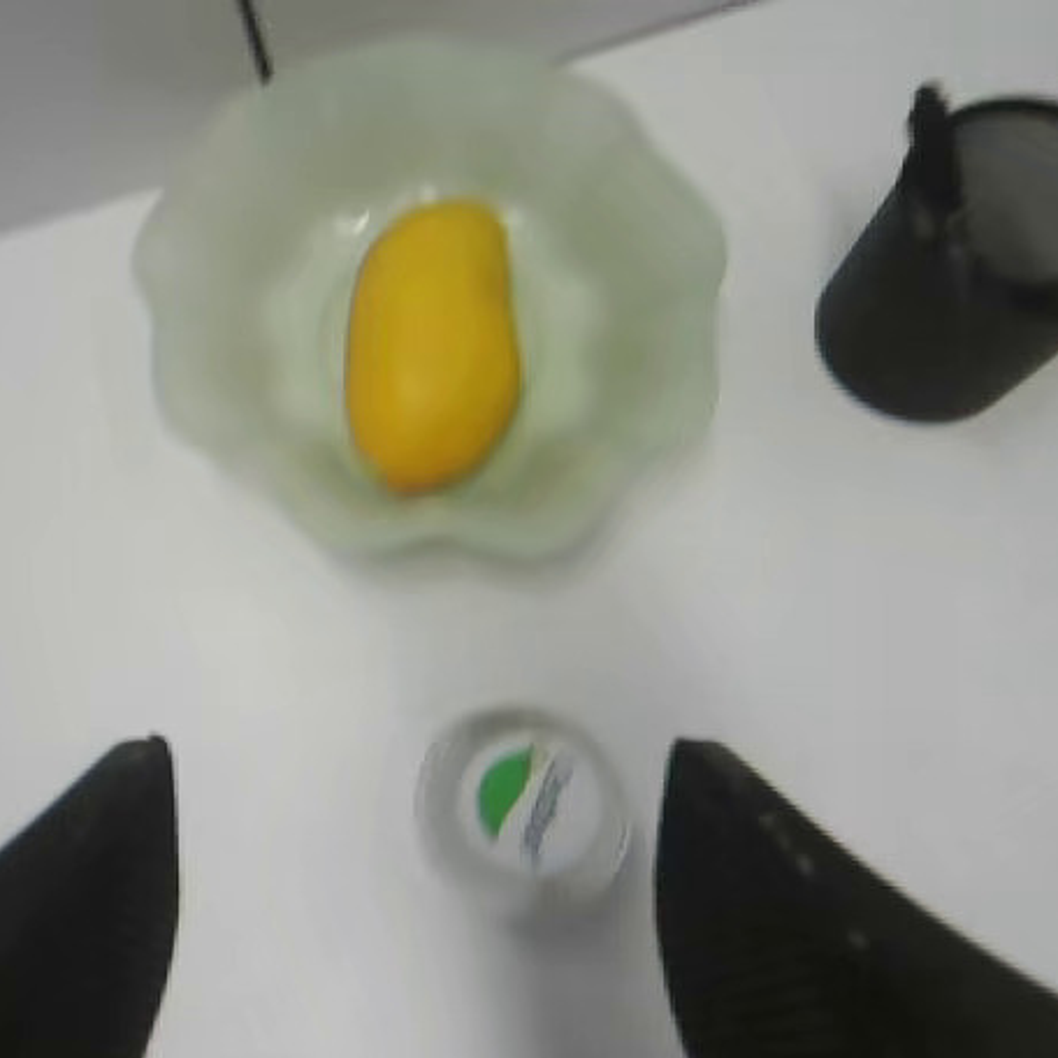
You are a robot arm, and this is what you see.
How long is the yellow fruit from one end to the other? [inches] ~4.2 in
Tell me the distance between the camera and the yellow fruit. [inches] ~15.9 in
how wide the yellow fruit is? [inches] ~2.5 in
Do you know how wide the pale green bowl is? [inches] ~8.1 in
